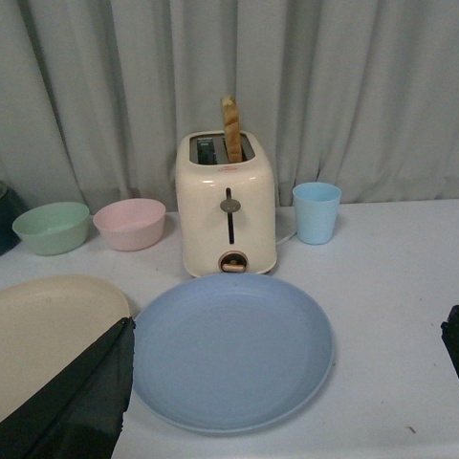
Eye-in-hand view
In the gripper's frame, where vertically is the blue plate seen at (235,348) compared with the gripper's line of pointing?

Down 25.8 cm

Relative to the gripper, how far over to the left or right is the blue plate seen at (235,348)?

Left 1.7 cm

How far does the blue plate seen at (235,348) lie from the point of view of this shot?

Roughly 43.1 cm

